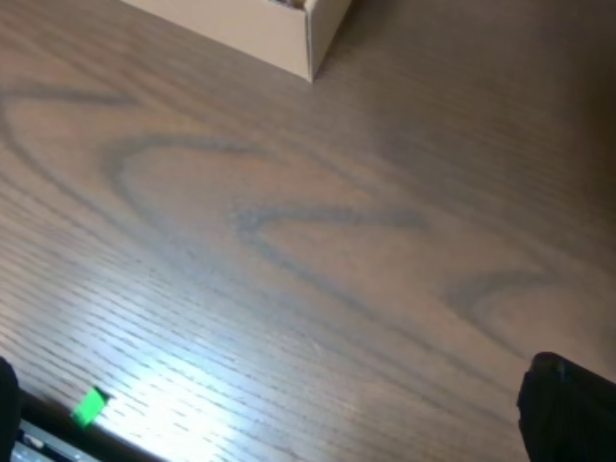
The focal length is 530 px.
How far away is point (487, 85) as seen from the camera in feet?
1.080

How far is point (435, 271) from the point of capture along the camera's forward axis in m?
0.325

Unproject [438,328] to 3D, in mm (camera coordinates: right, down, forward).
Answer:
(77, 57, 323)

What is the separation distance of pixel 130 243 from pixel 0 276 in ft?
0.297

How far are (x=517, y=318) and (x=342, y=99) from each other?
0.168 metres

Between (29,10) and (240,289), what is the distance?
9.41 inches

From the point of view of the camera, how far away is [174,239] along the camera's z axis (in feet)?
1.078

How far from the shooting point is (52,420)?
12.76 inches

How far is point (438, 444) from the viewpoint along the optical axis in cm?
32.0

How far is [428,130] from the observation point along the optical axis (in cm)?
32.8

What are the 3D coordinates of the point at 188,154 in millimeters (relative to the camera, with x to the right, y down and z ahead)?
(-77, -49, 331)

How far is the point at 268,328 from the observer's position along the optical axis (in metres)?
0.325

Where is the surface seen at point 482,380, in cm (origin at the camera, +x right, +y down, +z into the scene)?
(10.1, 8.7, 32.2)

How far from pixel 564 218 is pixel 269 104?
0.190m

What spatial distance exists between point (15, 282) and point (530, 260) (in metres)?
0.322

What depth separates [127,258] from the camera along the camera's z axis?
329 millimetres

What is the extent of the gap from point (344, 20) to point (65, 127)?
0.640ft

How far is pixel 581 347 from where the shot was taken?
32.1 cm
